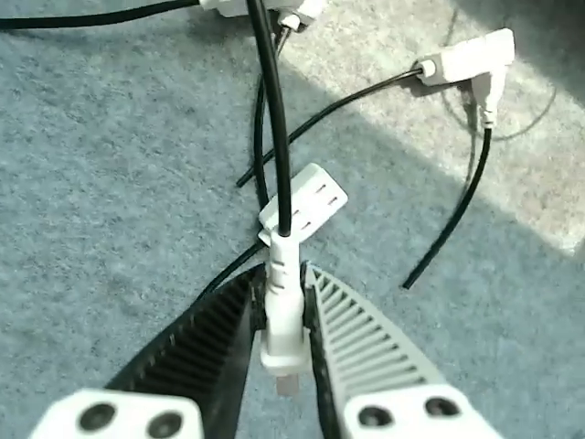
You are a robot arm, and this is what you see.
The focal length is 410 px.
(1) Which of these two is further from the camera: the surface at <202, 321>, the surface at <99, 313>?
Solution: surface at <99, 313>
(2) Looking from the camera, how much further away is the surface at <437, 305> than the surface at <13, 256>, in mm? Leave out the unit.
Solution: 74
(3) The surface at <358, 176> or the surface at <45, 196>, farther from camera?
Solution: surface at <358, 176>
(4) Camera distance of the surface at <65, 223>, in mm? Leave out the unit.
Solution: 236
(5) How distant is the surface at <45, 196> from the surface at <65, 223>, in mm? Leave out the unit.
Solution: 18
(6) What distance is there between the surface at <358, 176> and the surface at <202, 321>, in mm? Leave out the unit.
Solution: 189
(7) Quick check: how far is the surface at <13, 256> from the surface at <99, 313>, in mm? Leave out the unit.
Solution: 57
